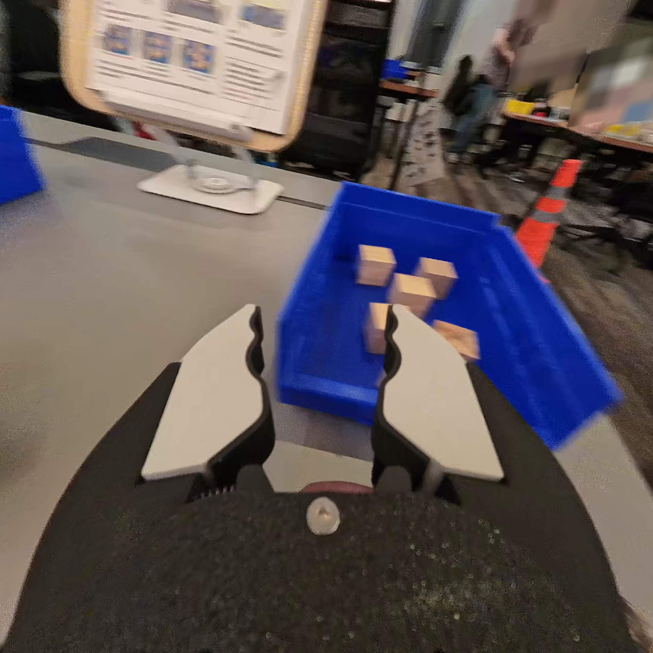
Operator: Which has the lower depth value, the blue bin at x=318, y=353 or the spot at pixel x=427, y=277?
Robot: That would be the blue bin at x=318, y=353.
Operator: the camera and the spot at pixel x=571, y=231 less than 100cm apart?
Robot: no
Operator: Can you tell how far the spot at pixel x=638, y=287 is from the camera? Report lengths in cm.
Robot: I'd estimate 205.3cm.
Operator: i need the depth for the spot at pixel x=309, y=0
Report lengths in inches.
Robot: About 13.4in.
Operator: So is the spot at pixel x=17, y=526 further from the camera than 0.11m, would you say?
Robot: yes
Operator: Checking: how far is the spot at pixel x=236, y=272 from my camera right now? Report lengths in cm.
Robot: It's 36.3cm away.
